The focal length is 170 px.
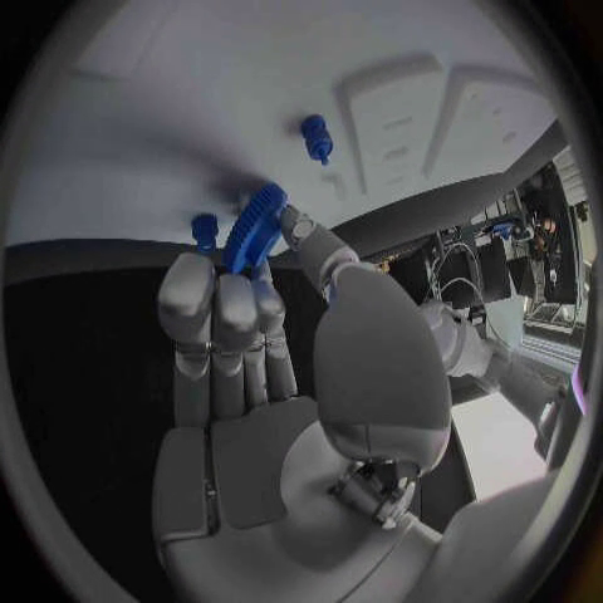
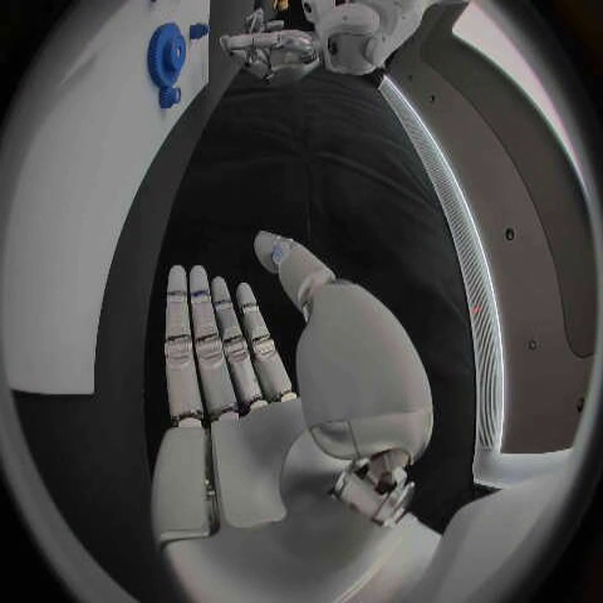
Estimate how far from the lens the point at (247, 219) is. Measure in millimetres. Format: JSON {"result_mm": 633}
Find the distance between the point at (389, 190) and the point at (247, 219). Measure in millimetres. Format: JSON {"result_mm": 896}
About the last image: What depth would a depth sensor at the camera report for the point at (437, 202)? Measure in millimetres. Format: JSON {"result_mm": 1111}
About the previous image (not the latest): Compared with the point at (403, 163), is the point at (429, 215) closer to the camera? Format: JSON {"result": false}
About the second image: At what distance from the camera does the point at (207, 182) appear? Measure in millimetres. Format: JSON {"result_mm": 614}
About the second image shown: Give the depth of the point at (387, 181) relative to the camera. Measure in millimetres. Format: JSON {"result_mm": 934}
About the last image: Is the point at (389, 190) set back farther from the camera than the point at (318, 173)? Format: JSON {"result": true}
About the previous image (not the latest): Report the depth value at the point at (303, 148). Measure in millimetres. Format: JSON {"result_mm": 87}
